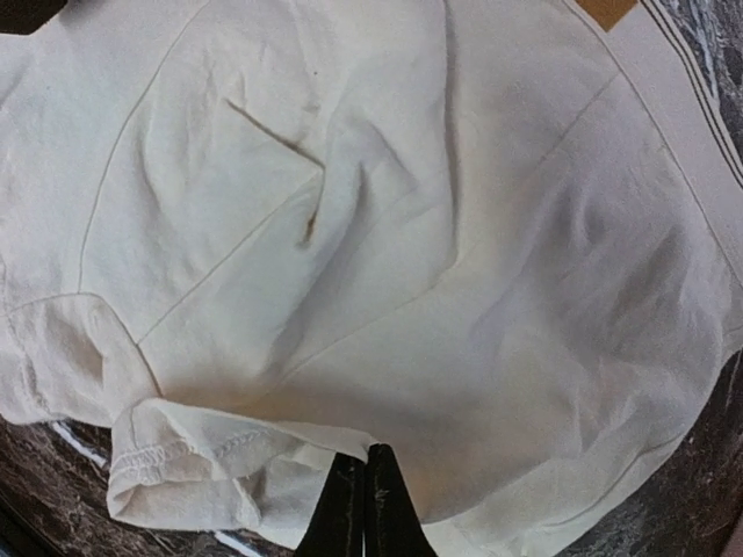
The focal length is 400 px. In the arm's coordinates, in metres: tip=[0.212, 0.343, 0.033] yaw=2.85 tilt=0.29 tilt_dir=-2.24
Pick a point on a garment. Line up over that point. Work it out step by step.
Garment: pixel (310, 229)
Going straight down, the gripper lands at: (355, 442)
Offset right in the picture: about -0.010 m
Offset up in the picture: about 0.063 m
Picture right, in the arm's axes = (cos(yaw), sin(yaw)) = (cos(2.85), sin(2.85)) = (-0.958, 0.287)
Picture up, in the arm's axes = (-sin(yaw), cos(yaw)) = (-0.287, -0.958)
Move = offset right * picture right + offset up * picture up = -0.010 * (-0.958, 0.287) + 0.063 * (-0.287, -0.958) = (-0.009, -0.063) m
Target = tip + move = (0.212, 0.343) + (-0.009, -0.063) = (0.203, 0.280) m
Length of the move = sqrt((-0.009)^2 + (-0.063)^2) = 0.064 m
Lined up before the move (within 0.02 m)? 0.064 >= 0.02, so no
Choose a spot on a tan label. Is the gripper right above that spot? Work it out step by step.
Tan label: pixel (607, 16)
Going straight down, the gripper lands at: (355, 442)
Offset right in the picture: about 0.075 m
Offset up in the picture: about 0.128 m
Picture right, in the arm's axes = (cos(yaw), sin(yaw)) = (cos(2.85), sin(2.85)) = (-0.958, 0.287)
Picture up, in the arm's axes = (-sin(yaw), cos(yaw)) = (-0.287, -0.958)
Move = offset right * picture right + offset up * picture up = 0.075 * (-0.958, 0.287) + 0.128 * (-0.287, -0.958) = (-0.109, -0.101) m
Target = tip + move = (0.212, 0.343) + (-0.109, -0.101) = (0.103, 0.242) m
Length of the move = sqrt((-0.109)^2 + (-0.101)^2) = 0.149 m
Lined up (within 0.02 m)? 0.149 >= 0.02, so no
